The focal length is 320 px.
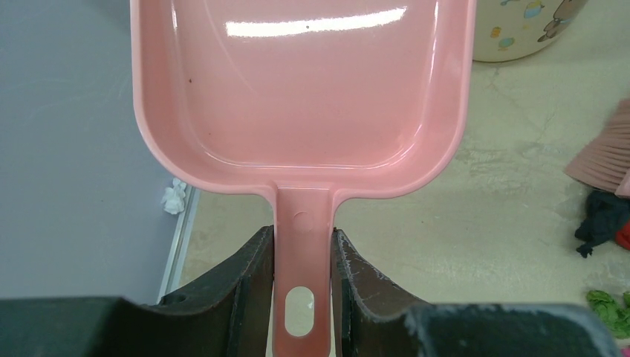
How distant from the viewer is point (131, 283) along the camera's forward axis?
0.455m

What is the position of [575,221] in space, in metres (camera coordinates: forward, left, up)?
(0.363, -0.294, -0.046)

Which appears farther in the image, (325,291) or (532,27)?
(532,27)

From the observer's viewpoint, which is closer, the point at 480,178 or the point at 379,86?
the point at 379,86

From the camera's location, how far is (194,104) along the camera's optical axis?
0.509 feet

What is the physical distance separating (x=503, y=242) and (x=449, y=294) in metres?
0.088

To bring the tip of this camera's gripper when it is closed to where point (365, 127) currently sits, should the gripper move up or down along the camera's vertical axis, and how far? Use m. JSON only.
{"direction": "up", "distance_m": 0.052}

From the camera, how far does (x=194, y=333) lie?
0.048m

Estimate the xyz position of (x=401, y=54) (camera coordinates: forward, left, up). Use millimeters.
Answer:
(155, -40, 62)

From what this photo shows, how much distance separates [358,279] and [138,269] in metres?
0.481

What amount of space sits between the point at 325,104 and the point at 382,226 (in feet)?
0.927

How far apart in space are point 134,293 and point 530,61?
656 mm

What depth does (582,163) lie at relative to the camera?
38.2cm

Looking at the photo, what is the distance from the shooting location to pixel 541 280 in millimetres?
351

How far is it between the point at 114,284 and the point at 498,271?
489mm

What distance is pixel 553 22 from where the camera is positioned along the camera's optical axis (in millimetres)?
381

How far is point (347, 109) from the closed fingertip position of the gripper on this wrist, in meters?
0.066

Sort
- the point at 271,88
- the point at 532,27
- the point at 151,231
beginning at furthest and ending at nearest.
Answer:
the point at 151,231, the point at 532,27, the point at 271,88

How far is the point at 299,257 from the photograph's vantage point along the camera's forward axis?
0.137 metres

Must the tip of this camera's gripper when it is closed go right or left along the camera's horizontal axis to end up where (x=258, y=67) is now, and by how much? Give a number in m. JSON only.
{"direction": "left", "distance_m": 0.022}

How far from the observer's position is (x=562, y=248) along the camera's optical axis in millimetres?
356

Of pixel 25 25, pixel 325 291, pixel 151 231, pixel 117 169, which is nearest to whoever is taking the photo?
pixel 325 291

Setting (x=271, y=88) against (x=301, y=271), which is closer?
(x=301, y=271)

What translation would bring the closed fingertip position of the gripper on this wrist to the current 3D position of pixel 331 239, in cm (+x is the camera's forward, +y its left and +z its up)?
(-2.2, -1.3, 0.1)

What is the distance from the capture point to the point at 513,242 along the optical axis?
1.216 feet

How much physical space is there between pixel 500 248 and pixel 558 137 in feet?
0.535

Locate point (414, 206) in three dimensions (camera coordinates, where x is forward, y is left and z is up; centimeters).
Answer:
(41.3, -12.3, -3.2)
